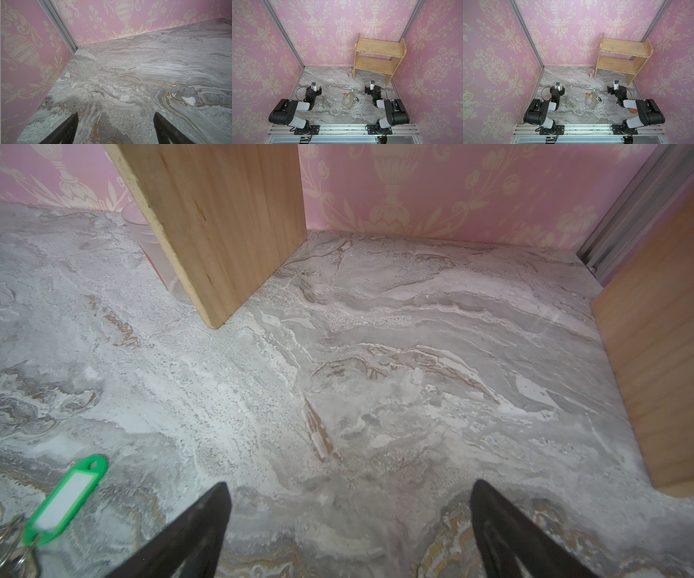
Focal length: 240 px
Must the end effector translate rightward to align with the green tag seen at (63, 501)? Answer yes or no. no
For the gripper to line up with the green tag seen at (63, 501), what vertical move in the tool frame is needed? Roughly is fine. down by 6 cm
